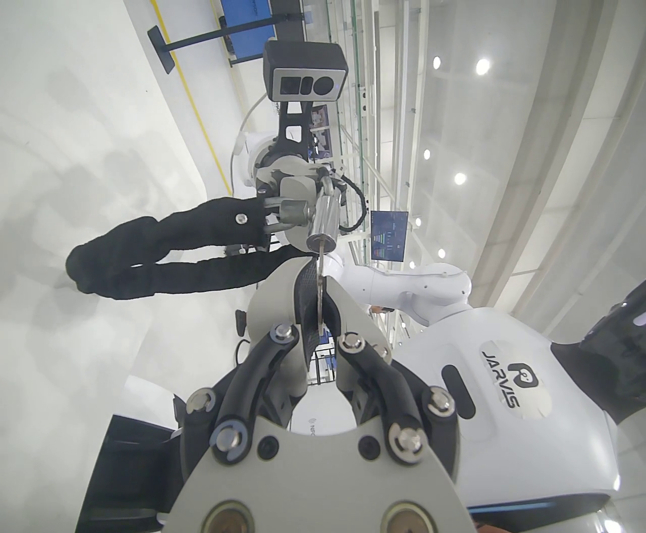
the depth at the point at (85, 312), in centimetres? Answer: Depth: 23.6 centimetres.
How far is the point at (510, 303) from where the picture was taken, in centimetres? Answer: That's 461.6 centimetres.
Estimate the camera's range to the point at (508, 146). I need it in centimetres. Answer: Depth: 351.6 centimetres.
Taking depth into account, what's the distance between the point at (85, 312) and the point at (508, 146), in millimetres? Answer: The distance is about 4983 millimetres.
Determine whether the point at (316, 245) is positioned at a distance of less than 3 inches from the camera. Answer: no
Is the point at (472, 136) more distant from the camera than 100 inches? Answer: yes
